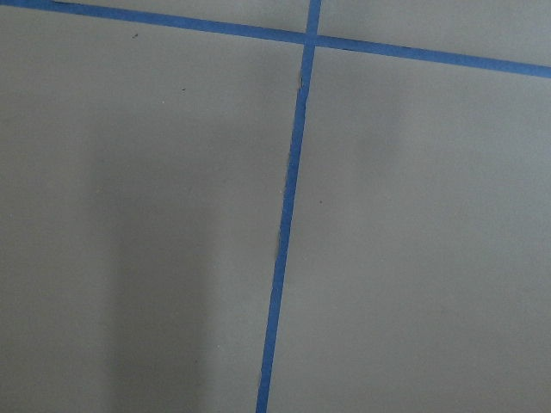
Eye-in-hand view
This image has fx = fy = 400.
In camera coordinates, the spot at 77,324 has a depth of 0.37 m.
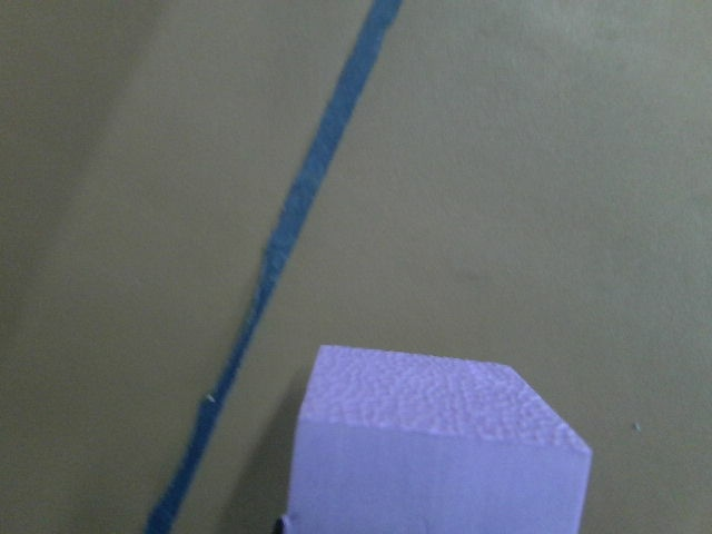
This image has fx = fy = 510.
In camera coordinates, the spot at 456,53 has a depth of 0.19 m.
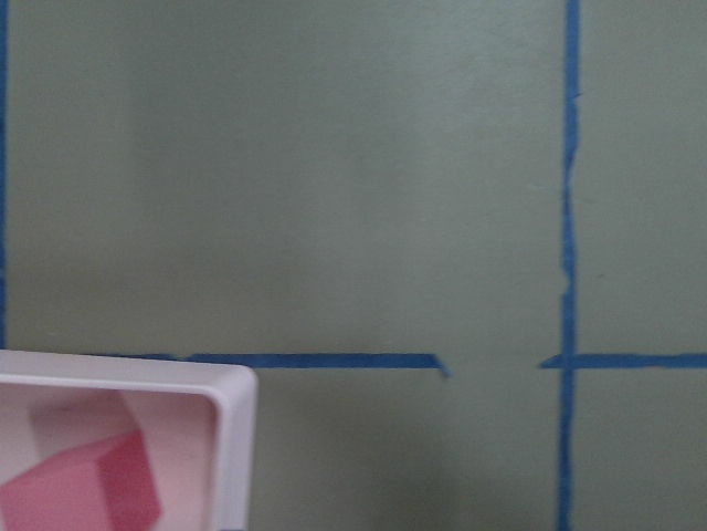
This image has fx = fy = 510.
In camera coordinates, the spot at 80,512 has a depth of 0.29 m.
